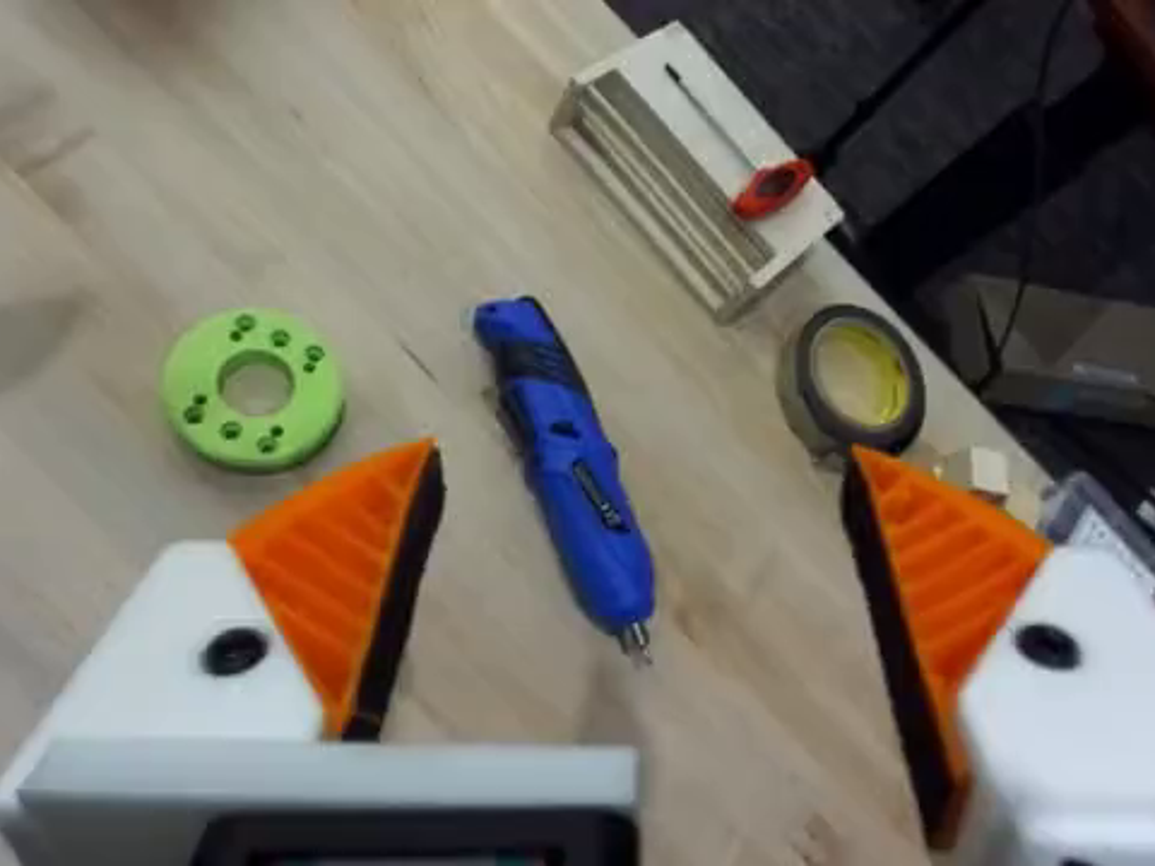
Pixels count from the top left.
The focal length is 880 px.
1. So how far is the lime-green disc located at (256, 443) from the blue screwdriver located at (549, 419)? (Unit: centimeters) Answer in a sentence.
The Euclidean distance from the lime-green disc located at (256, 443) to the blue screwdriver located at (549, 419) measures 15.5 cm.
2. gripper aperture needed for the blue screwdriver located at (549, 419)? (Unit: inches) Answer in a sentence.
Measured across, the blue screwdriver located at (549, 419) comes to 1.9 in.
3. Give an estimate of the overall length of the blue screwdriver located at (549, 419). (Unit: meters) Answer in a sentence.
Physically, the blue screwdriver located at (549, 419) is about 0.215 m in length.
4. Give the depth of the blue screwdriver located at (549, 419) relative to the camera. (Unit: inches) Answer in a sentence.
The estimated depth of the blue screwdriver located at (549, 419) from the camera is 19.6 in.
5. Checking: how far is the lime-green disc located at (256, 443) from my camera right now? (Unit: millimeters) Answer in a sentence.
The distance between the lens and the lime-green disc located at (256, 443) is 452 mm.
